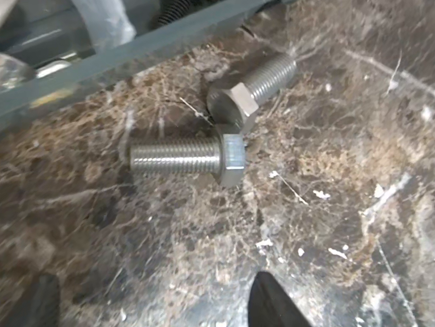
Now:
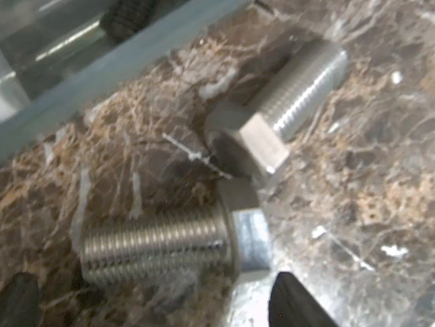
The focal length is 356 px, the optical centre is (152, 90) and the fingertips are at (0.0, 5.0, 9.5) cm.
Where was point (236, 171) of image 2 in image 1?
[225, 121]
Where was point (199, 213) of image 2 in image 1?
[203, 140]
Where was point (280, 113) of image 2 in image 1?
[255, 88]
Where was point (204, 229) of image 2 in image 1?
[206, 148]
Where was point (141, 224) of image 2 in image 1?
[168, 141]
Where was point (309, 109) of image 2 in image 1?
[274, 91]
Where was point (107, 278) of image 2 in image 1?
[145, 169]
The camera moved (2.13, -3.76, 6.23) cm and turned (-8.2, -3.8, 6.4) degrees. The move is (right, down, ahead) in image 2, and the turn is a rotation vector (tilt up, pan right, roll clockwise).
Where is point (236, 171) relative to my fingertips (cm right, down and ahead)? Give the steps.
Match in image 1: (225, 121)
Lens distortion: small
With the camera's turn undone = (225, 121) rotated by (8.2, 3.8, -6.4) degrees = (250, 60)
Parallax in y = 60 - 171 = -111 px
Pixels from centre = 60 - 90 = -30 px
Depth = (focal length * move down - pixels from centre * move ahead) / parallax = (356 * (-3.76) - (-30) * 6.23) / (-111) = (-1338.56 - (-186.9)) / (-111) = -1151.66 / (-111) = 10.4 cm
Right of the camera: about 2.4 cm
Down from the camera: about 2.2 cm
From the fingertips = (right, down, depth) - fingertips = (2.4, 2.2, 10.4) - (0.0, 5.0, 9.5) = (2.4, -2.8, 0.9) cm
Would the fingertips close on that exact spot? no
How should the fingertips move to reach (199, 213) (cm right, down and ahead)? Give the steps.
Match in image 1: (203, 140)
Lens distortion: small
With the camera's turn undone = (203, 140) rotated by (8.2, 3.8, -6.4) degrees = (229, 82)
Parallax in y = 82 - 213 = -131 px
Pixels from centre = 82 - 90 = -8 px
Depth = (focal length * move down - pixels from centre * move ahead) / parallax = (356 * (-3.76) - (-8) * 6.23) / (-131) = (-1338.56 - (-49.84)) / (-131) = -1288.72 / (-131) = 9.8 cm
Right of the camera: about 1.3 cm
Down from the camera: about 3.2 cm
From the fingertips = (right, down, depth) - fingertips = (1.3, 3.2, 9.8) - (0.0, 5.0, 9.5) = (1.3, -1.8, 0.3) cm
Would the fingertips close on that exact spot? maybe
